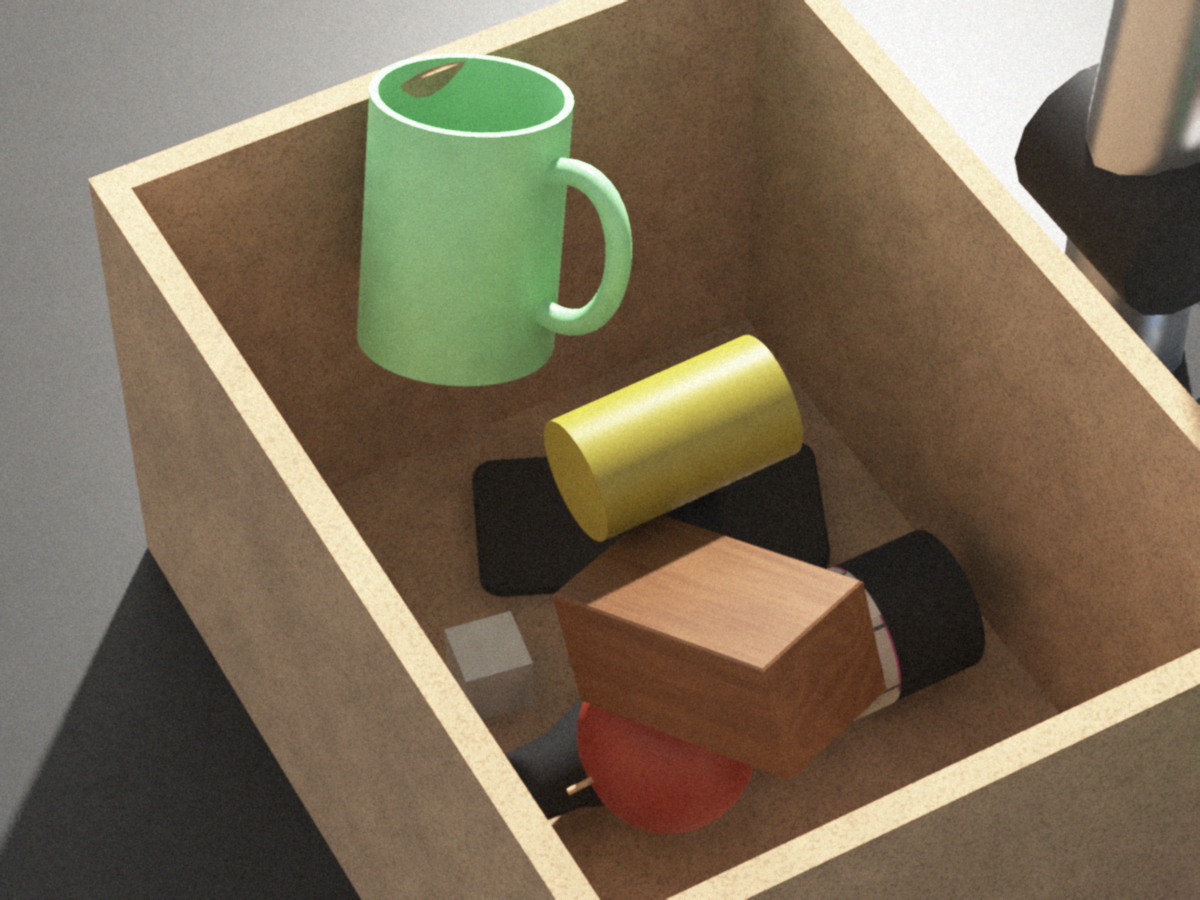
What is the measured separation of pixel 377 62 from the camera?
169.9 centimetres

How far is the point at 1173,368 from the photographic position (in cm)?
151.6

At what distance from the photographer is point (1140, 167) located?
1.414 metres

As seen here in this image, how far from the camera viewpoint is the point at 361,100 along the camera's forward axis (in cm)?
136.5

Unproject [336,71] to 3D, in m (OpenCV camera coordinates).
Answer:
(-0.126, -0.181, 1.695)

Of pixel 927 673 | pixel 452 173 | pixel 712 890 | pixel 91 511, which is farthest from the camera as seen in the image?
pixel 91 511

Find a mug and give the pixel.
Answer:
(475, 223)

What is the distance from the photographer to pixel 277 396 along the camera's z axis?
146.0 centimetres

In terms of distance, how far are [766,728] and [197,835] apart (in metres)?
0.284

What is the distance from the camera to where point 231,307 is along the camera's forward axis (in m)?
1.409

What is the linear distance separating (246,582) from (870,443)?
0.300 meters

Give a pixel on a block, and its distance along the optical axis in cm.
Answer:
[721,644], 123.4 cm

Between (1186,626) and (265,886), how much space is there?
1.226 ft

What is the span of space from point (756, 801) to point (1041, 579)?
0.472ft

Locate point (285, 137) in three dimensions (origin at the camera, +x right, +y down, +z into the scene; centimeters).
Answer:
(-12.1, -12.0, 135.8)

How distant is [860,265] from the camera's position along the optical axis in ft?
4.757

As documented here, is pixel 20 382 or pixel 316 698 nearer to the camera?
pixel 316 698

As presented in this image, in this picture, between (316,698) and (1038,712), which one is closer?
(316,698)

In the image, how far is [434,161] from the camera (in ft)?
4.332
